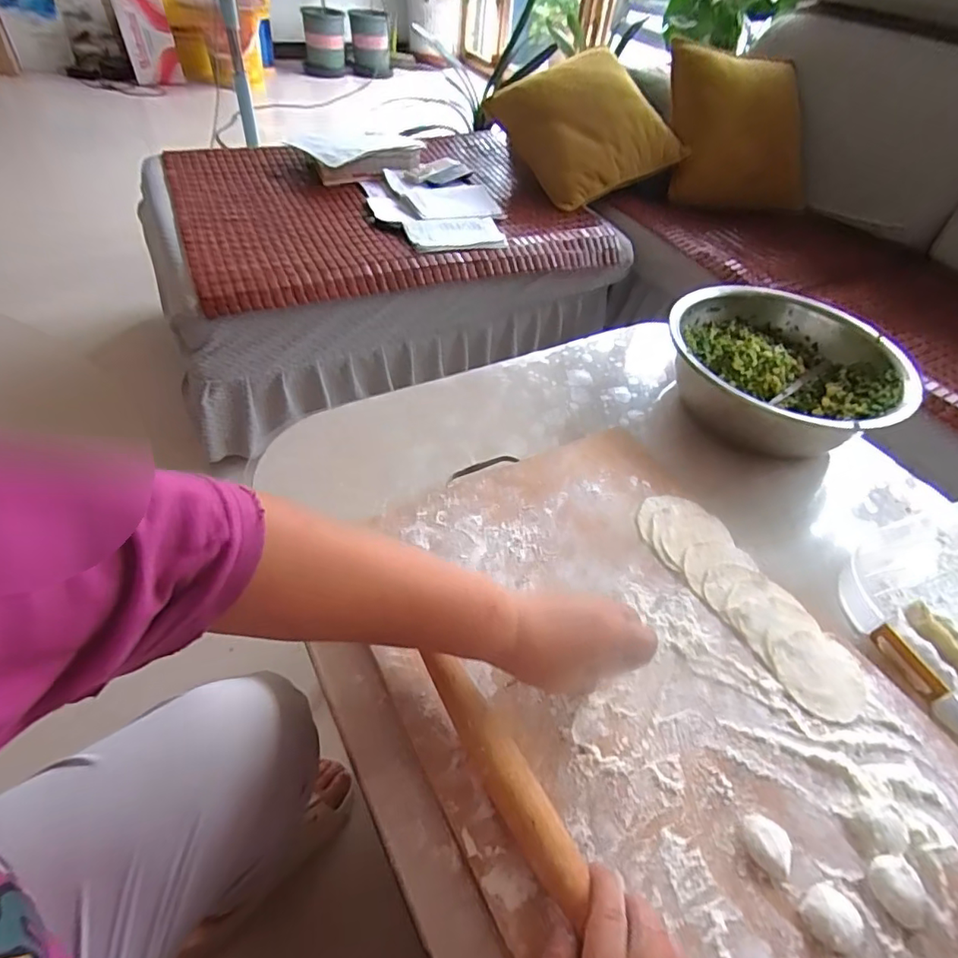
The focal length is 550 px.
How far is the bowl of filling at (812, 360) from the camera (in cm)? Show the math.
Opposite edges: (668, 325), (924, 398)
Physical size ≈ 33.0 cm
Apparent size = √((924 - 668)² + (398 - 325)²) = 266 px
Distance = focal length × physical size / apparent size = 550 × 33.0 / 266 = 68.2 cm
